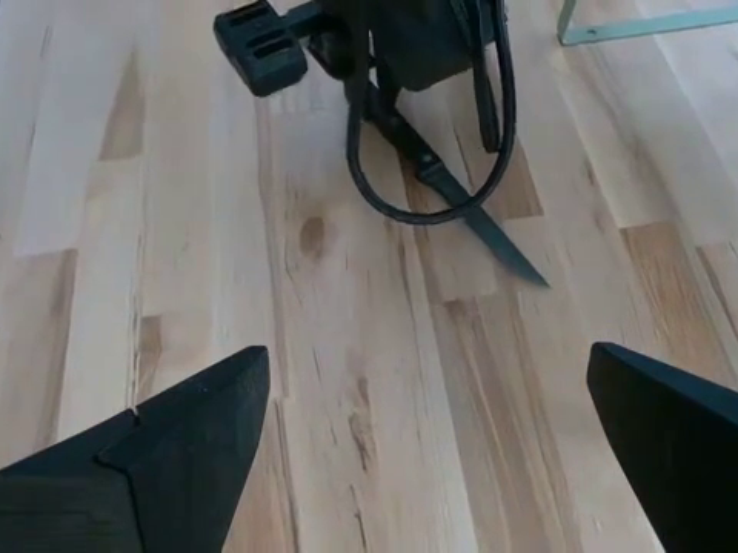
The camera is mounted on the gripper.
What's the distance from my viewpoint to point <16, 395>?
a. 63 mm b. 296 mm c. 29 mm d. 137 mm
b. 296 mm
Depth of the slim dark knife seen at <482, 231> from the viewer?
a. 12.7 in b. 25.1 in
a. 12.7 in
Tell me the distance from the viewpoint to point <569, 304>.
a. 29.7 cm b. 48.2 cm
a. 29.7 cm
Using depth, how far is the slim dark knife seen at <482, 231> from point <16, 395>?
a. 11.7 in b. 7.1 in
a. 11.7 in
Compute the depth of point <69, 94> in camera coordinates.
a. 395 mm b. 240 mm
a. 395 mm
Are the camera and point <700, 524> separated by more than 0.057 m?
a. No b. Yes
b. Yes
